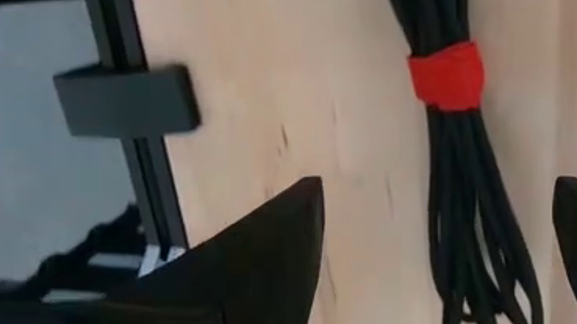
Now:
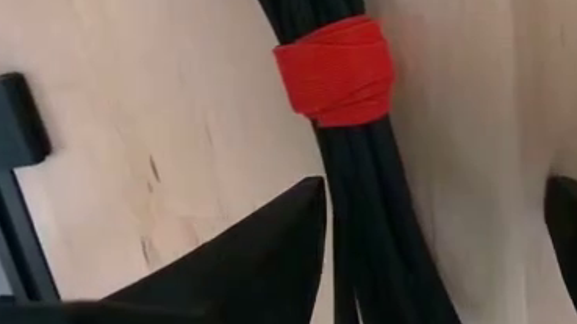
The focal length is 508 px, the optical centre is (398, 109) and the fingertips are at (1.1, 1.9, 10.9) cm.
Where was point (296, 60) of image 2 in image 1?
[425, 67]
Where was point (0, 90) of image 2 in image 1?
[165, 78]
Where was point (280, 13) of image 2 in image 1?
[417, 34]
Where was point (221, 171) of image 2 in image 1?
[340, 142]
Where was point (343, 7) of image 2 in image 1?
[458, 29]
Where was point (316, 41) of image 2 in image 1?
[442, 56]
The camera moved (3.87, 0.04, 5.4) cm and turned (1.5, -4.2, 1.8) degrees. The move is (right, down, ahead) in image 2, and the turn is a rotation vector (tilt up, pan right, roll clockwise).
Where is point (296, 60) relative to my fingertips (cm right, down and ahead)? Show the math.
Match in image 1: (425, 67)
Lens distortion: small
Corrected for the turn = (425, 67) rotated by (-1.5, 4.2, -1.8) degrees = (461, 79)
Disparity in x = 461 - 296 = 165 px
Pixels from centre = 461 - 398 = 63 px
Depth = (focal length * move right - pixels from centre * move ahead) / disparity = (508 * 3.87 - 63 * 5.4) / 165 = (1965.96 - 340.2) / 165 = 1625.76 / 165 = 9.9 cm
Right of the camera = (x - centre x) * depth / focal length = (296 - 398) * 9.9 / 508 = -2.0 cm
Down from the camera = (y - centre y) * depth / focal length = (60 - 109) * 9.9 / 508 = -1.0 cm
From the fingertips = (right, down, depth) - fingertips = (-2.0, -1.0, 9.9) - (1.1, 1.9, 10.9) = (-3.1, -2.9, -1.0) cm
If I closed now, would that point be between the fingertips? no
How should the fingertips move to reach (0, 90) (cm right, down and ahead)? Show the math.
Match in image 1: (165, 78)
Lens distortion: small
Corrected for the turn = (165, 78) rotated by (-1.5, 4.2, -1.8) degrees = (208, 99)
Disparity in x = 208 - 0 = 208 px
Pixels from centre = 208 - 398 = -190 px
Depth = (focal length * move right - pixels from centre * move ahead) / disparity = (508 * 3.87 - (-190) * 5.4) / 208 = (1965.96 - (-1026)) / 208 = 2991.96 / 208 = 14.4 cm
Right of the camera = (x - centre x) * depth / focal length = (0 - 398) * 14.4 / 508 = -11.3 cm
Down from the camera = (y - centre y) * depth / focal length = (90 - 109) * 14.4 / 508 = -0.5 cm
From the fingertips = (right, down, depth) - fingertips = (-11.3, -0.5, 14.4) - (1.1, 1.9, 10.9) = (-12.4, -2.4, 3.5) cm
If I closed now, would that point be between the fingertips? no
